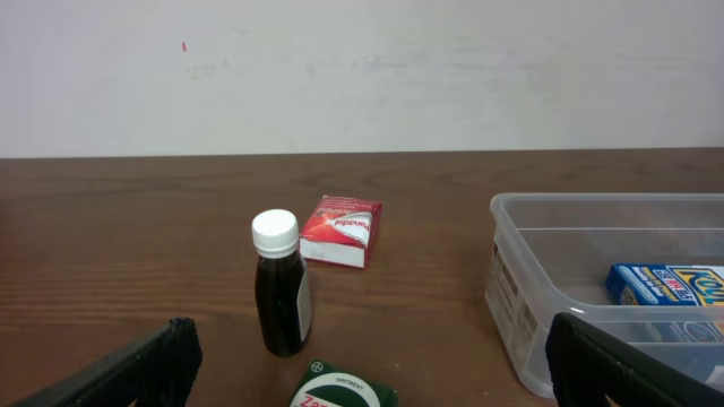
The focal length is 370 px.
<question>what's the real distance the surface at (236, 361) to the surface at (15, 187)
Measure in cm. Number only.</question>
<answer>46.8</answer>
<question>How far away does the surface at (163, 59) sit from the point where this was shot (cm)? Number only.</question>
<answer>52.1</answer>
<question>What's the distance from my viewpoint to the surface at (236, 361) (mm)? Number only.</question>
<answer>280</answer>
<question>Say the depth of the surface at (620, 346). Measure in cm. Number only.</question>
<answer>7.3</answer>
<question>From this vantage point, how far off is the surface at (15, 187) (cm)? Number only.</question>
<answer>50.2</answer>
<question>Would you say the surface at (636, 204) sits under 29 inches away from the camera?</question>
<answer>yes</answer>
